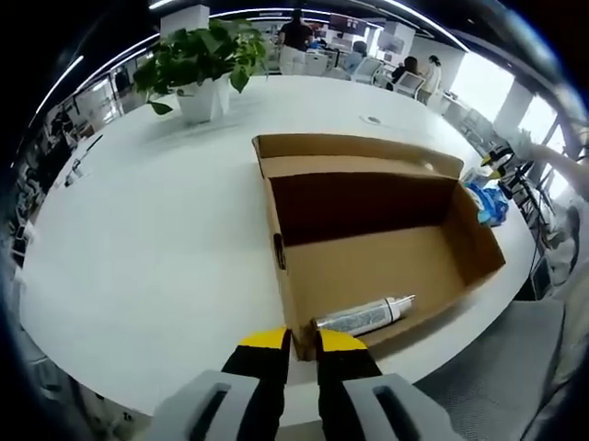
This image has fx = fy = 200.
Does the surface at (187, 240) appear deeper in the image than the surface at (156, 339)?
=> Yes
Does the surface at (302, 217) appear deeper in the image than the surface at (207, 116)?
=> No
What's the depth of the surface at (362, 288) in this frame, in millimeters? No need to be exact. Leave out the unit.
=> 218
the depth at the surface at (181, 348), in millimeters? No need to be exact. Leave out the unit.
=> 161
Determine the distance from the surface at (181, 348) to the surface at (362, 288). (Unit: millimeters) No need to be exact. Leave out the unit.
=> 223
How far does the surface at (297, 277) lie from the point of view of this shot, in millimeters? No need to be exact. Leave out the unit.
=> 217
